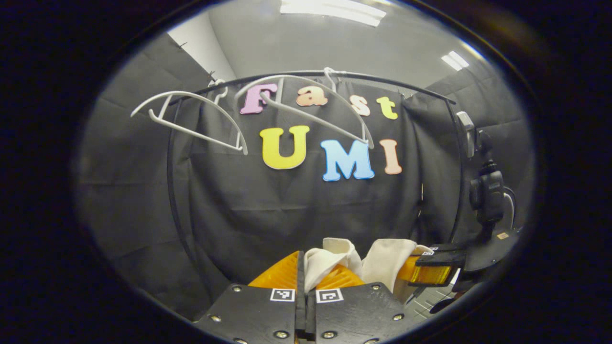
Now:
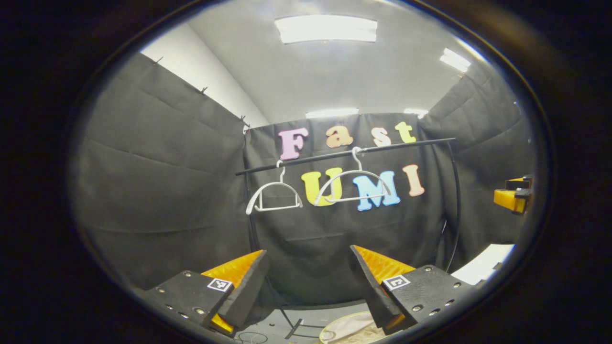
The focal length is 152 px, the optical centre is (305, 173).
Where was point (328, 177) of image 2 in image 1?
[291, 136]
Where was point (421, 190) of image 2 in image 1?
[399, 169]
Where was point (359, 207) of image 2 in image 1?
[325, 176]
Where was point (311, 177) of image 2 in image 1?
[272, 134]
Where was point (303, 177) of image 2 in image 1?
[262, 132]
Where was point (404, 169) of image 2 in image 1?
[382, 142]
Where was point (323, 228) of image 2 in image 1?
[280, 197]
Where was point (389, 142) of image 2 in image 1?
[368, 112]
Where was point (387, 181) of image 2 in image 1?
[361, 150]
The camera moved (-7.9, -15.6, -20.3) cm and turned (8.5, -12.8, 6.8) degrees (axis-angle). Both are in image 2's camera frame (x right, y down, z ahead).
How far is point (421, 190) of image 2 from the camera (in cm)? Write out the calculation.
Same point in image 1: (399, 169)
Lens distortion: too large to triangulate
Depth by eye ~ 92.6 cm
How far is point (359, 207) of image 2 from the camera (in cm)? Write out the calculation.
Same point in image 1: (325, 176)
Lens distortion: too large to triangulate
Depth by eye ~ 101.9 cm
